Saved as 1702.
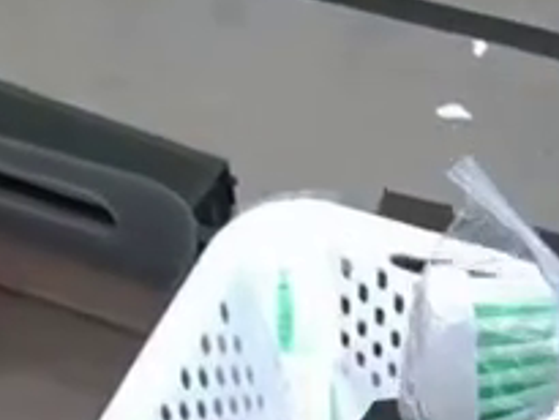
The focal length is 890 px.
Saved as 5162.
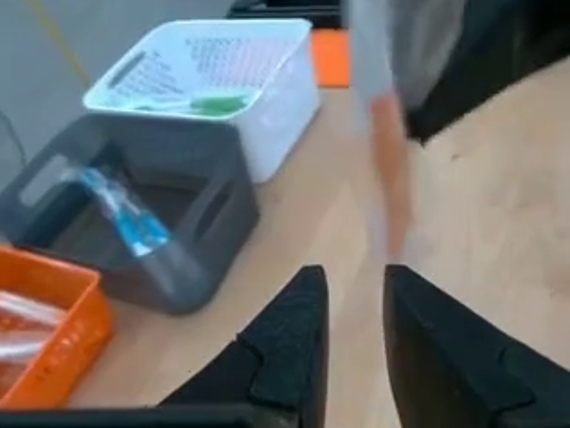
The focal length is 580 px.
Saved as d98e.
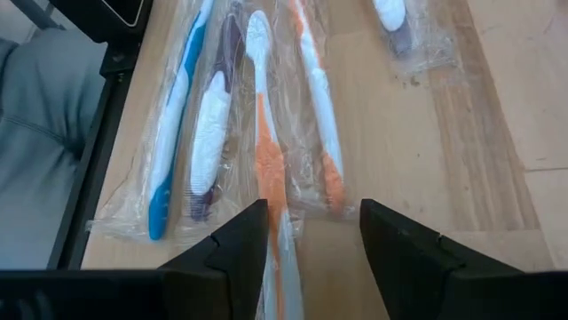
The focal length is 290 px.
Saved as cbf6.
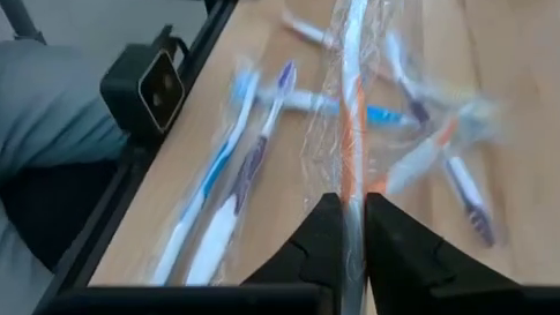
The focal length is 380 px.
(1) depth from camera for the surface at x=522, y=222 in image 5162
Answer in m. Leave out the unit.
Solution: 0.42
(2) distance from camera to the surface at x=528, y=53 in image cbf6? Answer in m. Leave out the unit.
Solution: 0.31
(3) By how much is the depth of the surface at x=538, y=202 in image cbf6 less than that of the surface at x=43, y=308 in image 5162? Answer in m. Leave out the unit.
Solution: 0.23
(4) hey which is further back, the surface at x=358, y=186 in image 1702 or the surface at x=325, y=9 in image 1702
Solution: surface at x=325, y=9 in image 1702
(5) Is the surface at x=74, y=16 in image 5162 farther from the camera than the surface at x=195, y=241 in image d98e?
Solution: Yes
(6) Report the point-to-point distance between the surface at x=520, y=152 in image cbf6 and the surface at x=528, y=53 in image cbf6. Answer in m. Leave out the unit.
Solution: 0.12
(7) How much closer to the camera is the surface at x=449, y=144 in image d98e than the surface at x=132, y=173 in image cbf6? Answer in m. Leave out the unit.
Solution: 0.14
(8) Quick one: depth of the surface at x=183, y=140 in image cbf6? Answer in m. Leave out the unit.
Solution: 0.27
